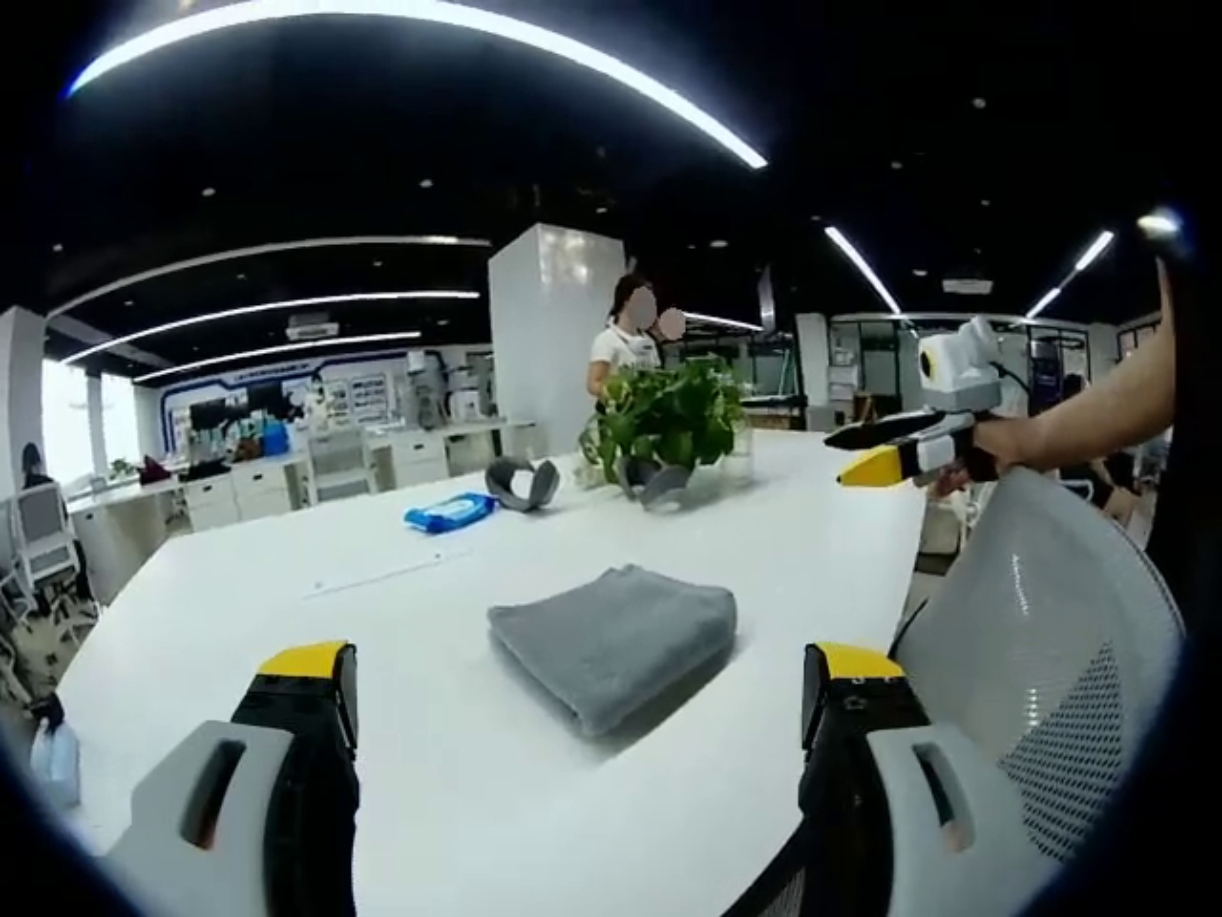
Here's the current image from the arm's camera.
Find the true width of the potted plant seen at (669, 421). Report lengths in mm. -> 377 millimetres
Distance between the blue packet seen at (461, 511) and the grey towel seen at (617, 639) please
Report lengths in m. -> 0.532 metres
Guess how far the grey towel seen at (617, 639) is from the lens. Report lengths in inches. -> 12.2 inches
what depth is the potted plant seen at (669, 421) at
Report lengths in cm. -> 81.9 centimetres
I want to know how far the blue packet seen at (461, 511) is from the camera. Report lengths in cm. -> 75.8 centimetres
